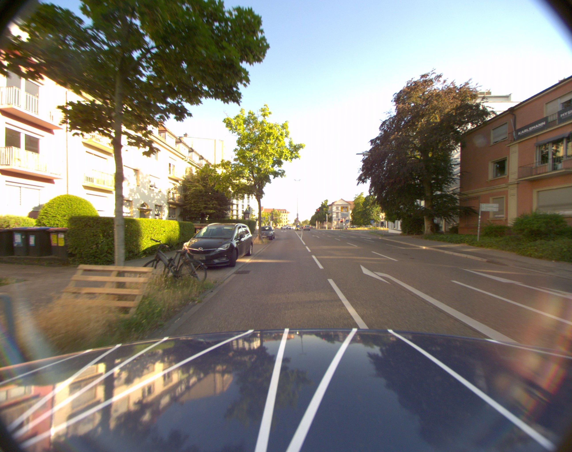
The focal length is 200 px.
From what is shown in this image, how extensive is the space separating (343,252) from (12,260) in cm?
1393

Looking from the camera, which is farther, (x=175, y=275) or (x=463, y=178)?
(x=463, y=178)

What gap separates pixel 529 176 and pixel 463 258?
1148 cm

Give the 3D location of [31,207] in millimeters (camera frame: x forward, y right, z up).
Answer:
(11335, -14422, 1181)

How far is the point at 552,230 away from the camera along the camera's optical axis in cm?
1031

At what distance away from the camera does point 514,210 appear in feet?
53.0

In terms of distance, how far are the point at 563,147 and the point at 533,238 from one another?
27.2 feet

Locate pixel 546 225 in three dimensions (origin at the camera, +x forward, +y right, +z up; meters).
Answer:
(10.47, 13.52, 0.17)

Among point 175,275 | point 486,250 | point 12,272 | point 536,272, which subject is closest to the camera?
point 175,275

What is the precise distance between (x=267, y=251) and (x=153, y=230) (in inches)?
253

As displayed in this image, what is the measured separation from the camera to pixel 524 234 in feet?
35.0

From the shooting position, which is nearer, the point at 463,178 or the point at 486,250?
the point at 486,250

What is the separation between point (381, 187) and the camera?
881 inches

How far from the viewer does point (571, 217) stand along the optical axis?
12.9 metres

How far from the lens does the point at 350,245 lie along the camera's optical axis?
649 inches

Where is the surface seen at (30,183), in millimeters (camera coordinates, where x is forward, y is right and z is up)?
(11042, -14131, 2473)

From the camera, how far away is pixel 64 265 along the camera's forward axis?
700cm

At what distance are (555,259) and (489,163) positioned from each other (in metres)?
14.5

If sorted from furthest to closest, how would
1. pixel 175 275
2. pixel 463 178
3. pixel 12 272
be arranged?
pixel 463 178
pixel 12 272
pixel 175 275

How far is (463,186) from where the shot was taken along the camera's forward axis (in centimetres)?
2188

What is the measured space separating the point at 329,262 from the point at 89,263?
29.4ft

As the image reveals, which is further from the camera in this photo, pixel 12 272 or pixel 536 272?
pixel 536 272

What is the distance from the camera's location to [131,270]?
7148 mm
